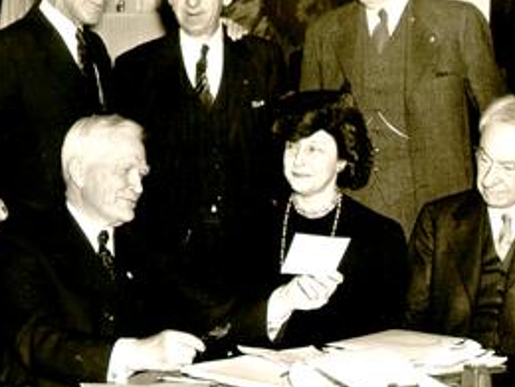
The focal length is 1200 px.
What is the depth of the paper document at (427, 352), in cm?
269.3
